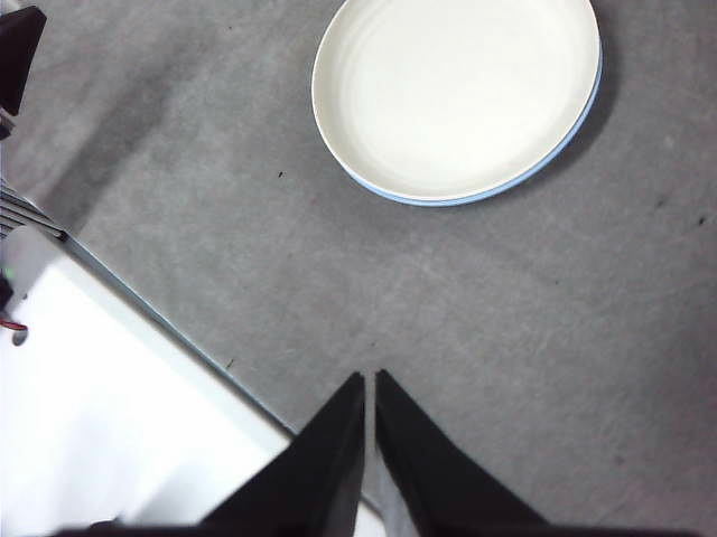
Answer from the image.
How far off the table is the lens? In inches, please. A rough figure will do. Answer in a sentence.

The camera is at 13in.

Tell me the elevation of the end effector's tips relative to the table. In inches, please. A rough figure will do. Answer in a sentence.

The drop is 8in.

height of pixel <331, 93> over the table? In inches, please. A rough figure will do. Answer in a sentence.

It's 1in up.

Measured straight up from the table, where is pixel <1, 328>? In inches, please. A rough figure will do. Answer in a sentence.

Its height is 0in.

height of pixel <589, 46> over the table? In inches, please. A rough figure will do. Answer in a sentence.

Its height is 1in.

